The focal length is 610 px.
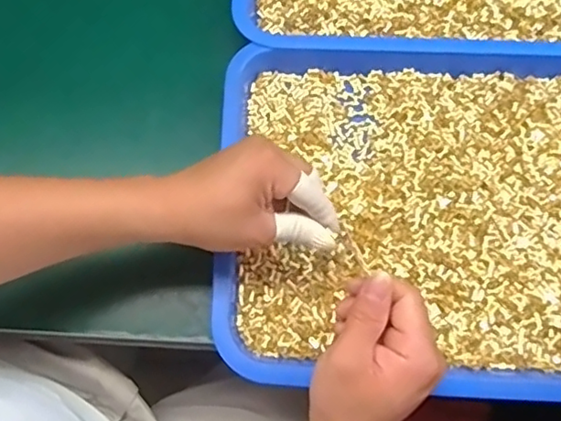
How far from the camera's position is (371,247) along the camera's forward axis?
514 mm

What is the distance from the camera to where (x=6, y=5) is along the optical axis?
681 millimetres

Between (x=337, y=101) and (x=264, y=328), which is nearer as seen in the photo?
(x=264, y=328)

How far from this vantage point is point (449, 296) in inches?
20.26

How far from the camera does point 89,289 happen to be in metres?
0.529

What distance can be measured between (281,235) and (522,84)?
0.289m

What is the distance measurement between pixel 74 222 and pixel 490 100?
38.7 cm

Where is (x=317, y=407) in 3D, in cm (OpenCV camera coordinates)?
(2.2, 12.9, 42.0)

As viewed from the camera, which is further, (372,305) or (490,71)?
(490,71)

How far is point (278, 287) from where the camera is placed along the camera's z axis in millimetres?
512

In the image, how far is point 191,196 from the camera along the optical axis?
41.7 centimetres

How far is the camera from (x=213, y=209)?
1.373ft

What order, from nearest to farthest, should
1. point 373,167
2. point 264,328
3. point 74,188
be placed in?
point 74,188 → point 264,328 → point 373,167

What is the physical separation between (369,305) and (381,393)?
0.178 feet

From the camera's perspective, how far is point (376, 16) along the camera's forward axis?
58.3cm

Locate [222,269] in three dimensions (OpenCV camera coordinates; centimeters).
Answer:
(-4.8, 4.6, 49.0)

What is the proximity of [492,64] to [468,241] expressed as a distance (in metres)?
0.172

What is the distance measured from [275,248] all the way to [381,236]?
0.291 feet

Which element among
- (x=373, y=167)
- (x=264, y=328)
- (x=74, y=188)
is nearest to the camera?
(x=74, y=188)

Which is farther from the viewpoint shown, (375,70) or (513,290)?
(375,70)

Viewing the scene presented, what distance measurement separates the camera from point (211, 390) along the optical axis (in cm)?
64.8

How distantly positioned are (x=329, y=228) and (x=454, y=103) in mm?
200

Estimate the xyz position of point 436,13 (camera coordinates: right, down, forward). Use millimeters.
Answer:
(149, -192, 586)
